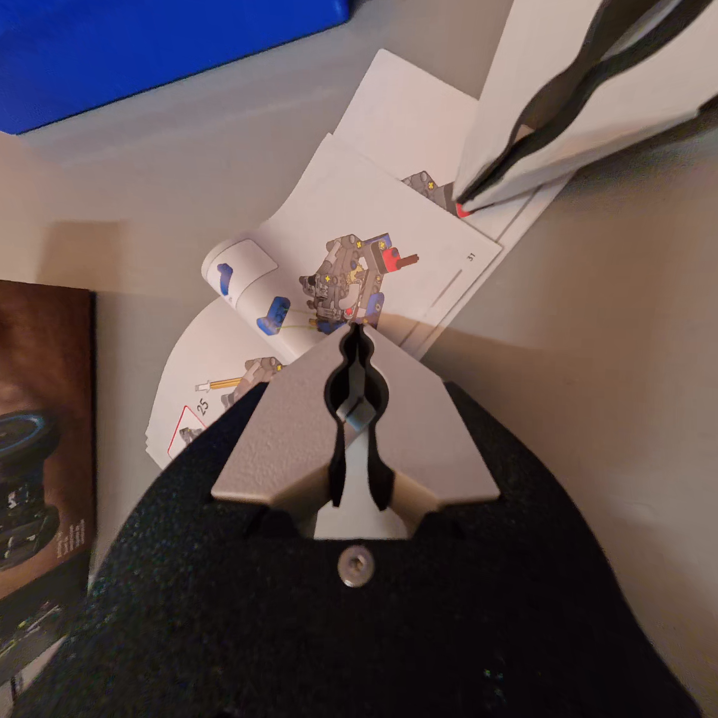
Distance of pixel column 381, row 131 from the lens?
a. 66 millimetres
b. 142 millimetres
b. 142 millimetres
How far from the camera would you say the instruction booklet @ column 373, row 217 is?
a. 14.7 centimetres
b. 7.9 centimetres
a. 14.7 centimetres
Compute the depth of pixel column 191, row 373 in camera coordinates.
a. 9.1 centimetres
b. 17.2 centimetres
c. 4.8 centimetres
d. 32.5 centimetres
b. 17.2 centimetres
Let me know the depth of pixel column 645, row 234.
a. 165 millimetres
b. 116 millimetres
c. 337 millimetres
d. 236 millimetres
b. 116 millimetres
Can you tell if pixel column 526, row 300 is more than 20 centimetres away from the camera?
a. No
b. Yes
a. No
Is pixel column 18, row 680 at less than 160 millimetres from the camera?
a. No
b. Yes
a. No
